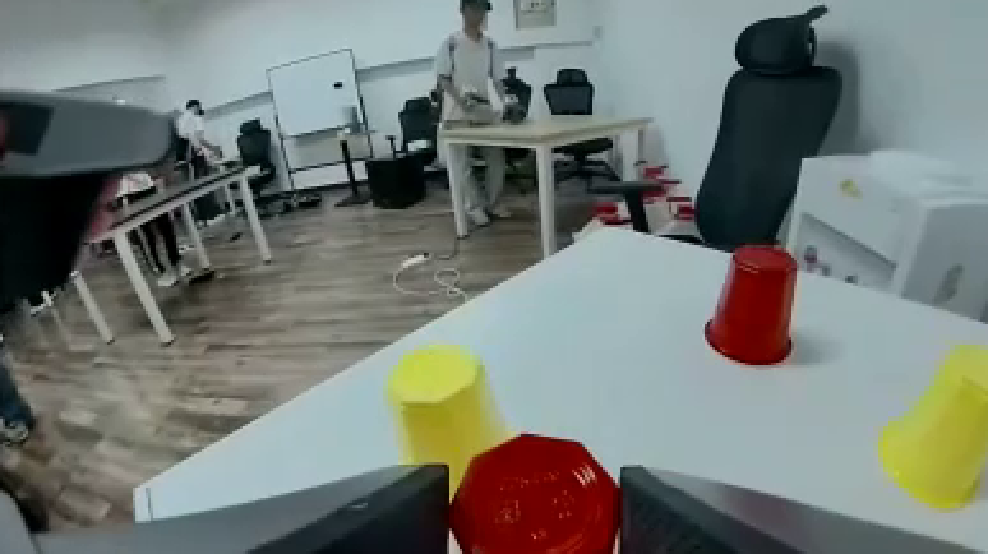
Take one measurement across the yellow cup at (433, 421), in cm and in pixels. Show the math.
Real size ≈ 4.7 cm
Endpoints: (402, 434), (492, 398)
Size in pixels = √((492 - 402)² + (434 - 398)²) = 97 px
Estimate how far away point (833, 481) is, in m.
0.177
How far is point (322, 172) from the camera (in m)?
4.588
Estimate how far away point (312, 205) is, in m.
4.186
